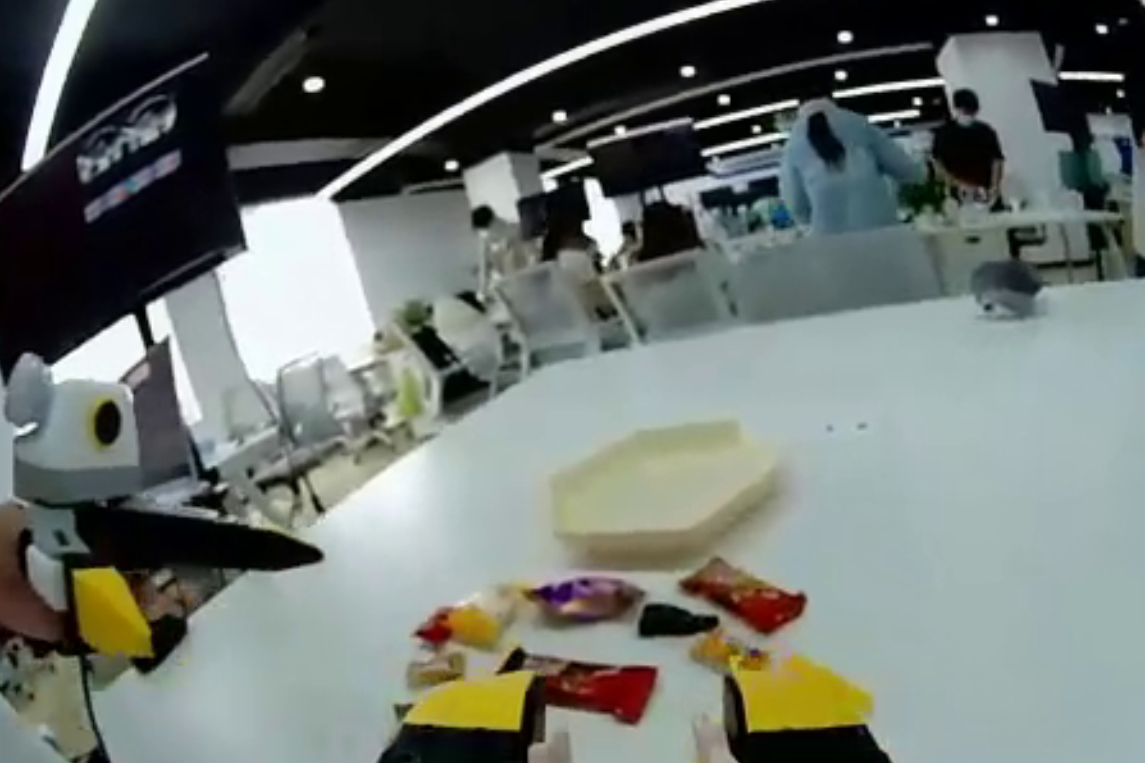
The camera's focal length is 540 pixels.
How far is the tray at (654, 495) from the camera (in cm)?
47.2
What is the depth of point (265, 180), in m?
3.948
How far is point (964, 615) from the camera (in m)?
0.250
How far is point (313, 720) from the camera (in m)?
0.292
